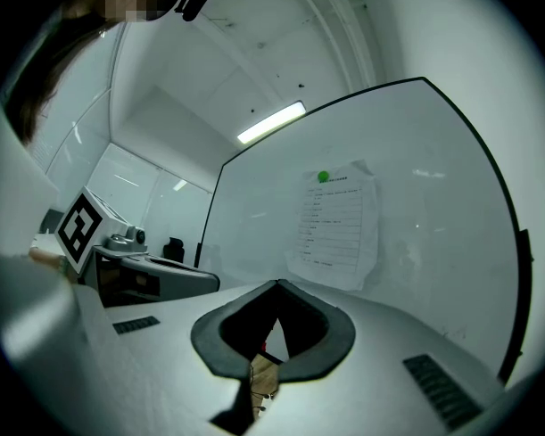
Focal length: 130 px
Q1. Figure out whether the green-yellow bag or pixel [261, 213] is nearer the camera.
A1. I can't see the green-yellow bag here.

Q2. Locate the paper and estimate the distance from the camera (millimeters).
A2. [338, 223], 292 millimetres

